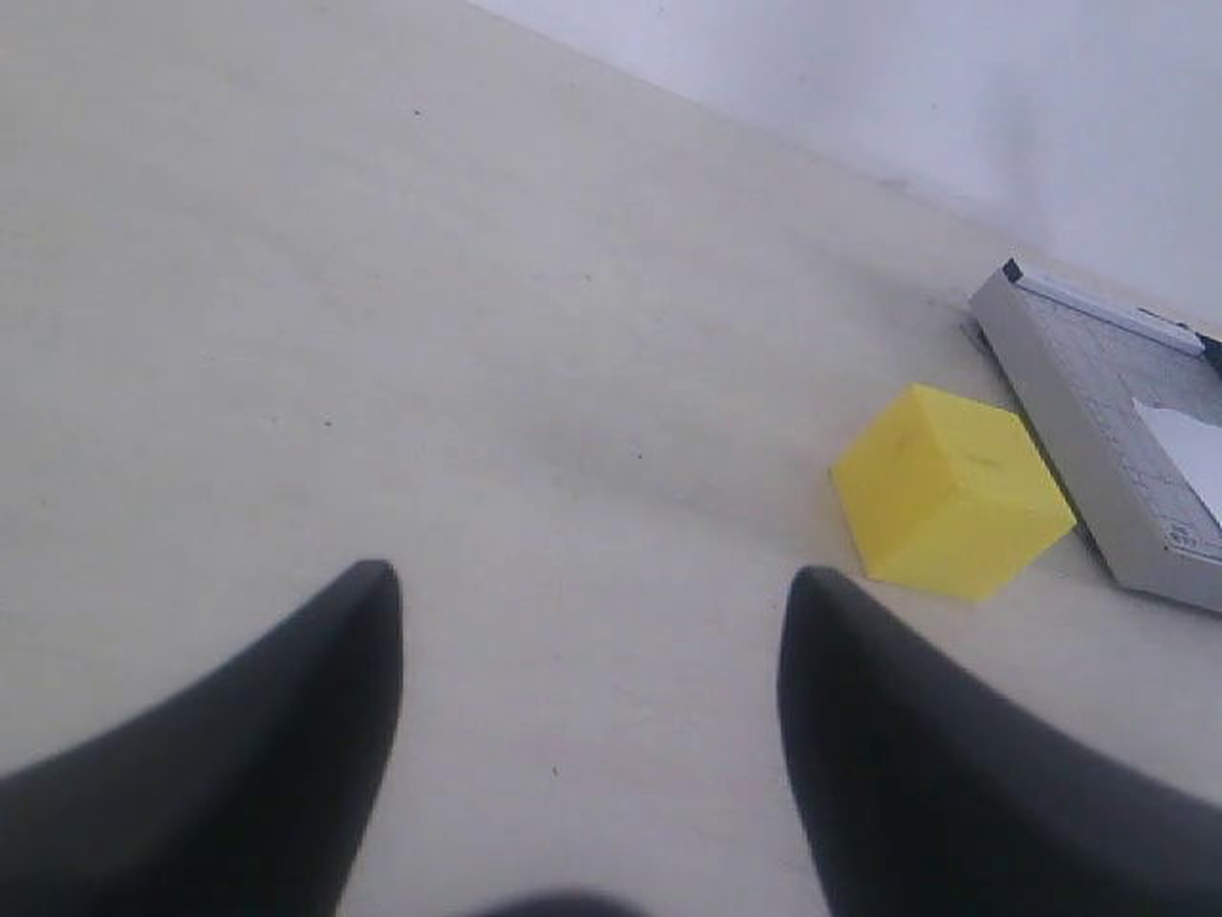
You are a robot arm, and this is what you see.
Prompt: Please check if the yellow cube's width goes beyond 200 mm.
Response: no

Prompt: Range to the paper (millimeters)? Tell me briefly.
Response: Looking through the camera, the paper is about 527 mm away.

